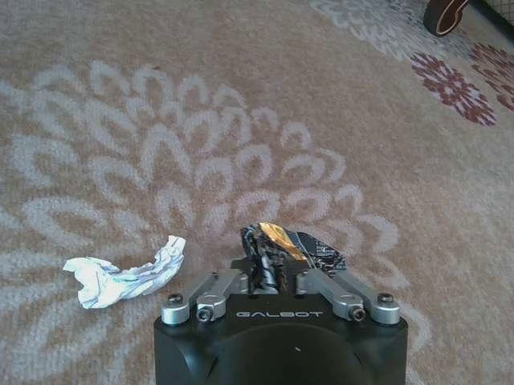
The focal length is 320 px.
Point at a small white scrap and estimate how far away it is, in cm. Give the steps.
Position in the image: (108, 285)
Edges: (83, 284), (181, 261)
Apparent size = √((181 - 83)² + (284 - 261)²) = 101 px
Actual size ≈ 6.2 cm
Distance from the camera = focal length · actual size / apparent size = 320 · 6.2 / 101 = 19.6 cm
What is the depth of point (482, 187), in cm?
47.1
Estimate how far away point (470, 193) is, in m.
0.448
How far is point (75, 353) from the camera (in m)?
0.182
